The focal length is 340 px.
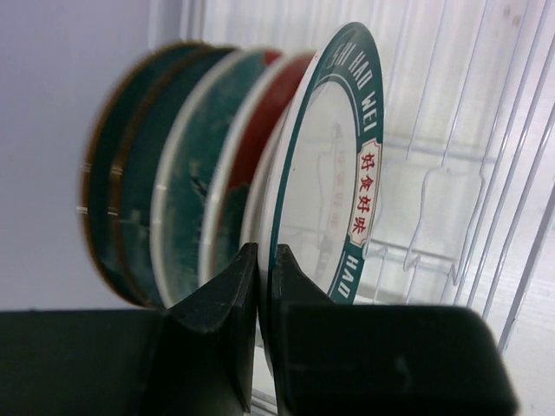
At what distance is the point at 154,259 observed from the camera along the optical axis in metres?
0.178

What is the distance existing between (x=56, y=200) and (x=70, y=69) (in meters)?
0.120

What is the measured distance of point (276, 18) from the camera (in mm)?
350

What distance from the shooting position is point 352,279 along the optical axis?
0.880 ft

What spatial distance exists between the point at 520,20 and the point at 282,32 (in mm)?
212

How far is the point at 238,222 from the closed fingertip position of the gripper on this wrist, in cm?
3.0

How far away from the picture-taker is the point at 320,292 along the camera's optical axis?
0.296ft

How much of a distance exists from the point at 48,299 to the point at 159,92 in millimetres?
267

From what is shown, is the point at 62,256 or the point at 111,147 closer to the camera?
the point at 111,147

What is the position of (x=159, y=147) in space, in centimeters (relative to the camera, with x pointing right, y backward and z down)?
(-6.7, -18.9, -3.6)

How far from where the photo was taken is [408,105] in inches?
12.64

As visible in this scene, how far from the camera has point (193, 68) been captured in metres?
0.202

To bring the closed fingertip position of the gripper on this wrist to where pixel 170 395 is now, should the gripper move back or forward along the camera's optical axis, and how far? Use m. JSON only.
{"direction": "back", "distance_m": 0.106}

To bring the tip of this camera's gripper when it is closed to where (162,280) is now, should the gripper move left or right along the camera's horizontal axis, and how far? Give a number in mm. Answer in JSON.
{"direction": "left", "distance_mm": 58}

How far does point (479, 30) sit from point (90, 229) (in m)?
0.342

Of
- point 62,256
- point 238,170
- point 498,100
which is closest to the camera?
point 238,170

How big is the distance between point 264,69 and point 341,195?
3.91 inches

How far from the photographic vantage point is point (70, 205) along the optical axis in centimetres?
33.2

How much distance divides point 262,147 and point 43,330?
0.147 meters

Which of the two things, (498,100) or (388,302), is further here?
(388,302)

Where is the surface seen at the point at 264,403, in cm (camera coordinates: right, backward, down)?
(-2.0, -43.7, 24.9)

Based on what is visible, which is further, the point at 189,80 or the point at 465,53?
the point at 465,53

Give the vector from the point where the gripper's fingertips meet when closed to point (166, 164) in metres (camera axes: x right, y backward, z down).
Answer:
(-0.051, -0.019, -0.040)

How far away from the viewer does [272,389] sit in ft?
1.428

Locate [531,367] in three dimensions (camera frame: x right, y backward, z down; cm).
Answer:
(24.2, -32.3, 15.0)

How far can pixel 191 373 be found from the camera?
0.169ft

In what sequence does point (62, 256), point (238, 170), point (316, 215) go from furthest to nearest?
point (62, 256)
point (316, 215)
point (238, 170)
